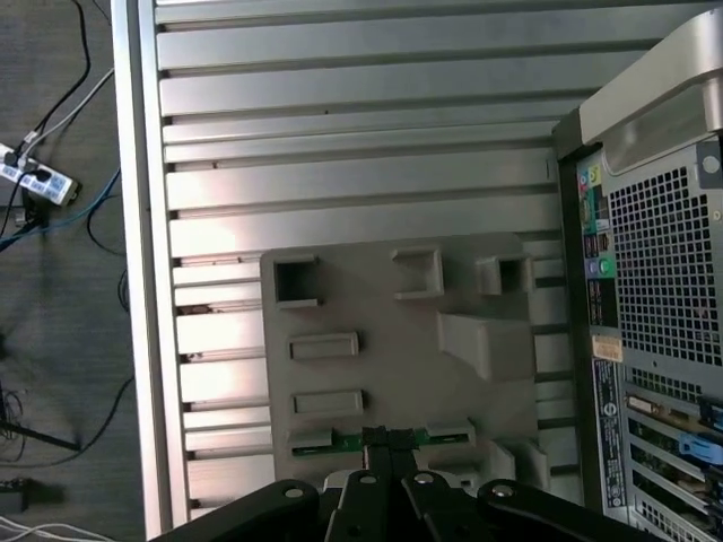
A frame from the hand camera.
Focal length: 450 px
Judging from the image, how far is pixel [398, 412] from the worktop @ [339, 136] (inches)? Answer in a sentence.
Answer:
The 3D distance between pixel [398, 412] and the worktop @ [339, 136] comes to 9 inches.
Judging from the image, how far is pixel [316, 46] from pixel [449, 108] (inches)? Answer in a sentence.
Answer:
The 3D distance between pixel [316, 46] and pixel [449, 108] comes to 5 inches.
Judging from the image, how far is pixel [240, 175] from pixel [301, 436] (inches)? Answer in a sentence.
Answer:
The 3D distance between pixel [240, 175] and pixel [301, 436] comes to 9 inches.
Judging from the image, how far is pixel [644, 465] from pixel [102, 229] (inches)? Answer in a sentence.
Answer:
The 3D distance between pixel [644, 465] and pixel [102, 229] comes to 50 inches.
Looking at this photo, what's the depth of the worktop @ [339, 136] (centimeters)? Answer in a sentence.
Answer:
From the lens, the worktop @ [339, 136] is about 37 centimeters away.
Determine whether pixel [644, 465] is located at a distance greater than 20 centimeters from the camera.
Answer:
yes
